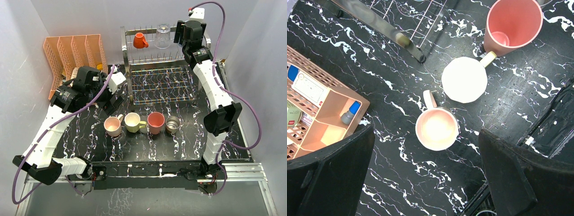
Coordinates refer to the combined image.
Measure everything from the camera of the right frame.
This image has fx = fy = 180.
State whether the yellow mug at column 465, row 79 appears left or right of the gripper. right
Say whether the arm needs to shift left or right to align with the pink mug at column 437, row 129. right
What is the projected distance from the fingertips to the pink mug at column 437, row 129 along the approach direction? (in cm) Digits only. 16.6
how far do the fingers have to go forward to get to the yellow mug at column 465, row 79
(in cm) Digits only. 16.5
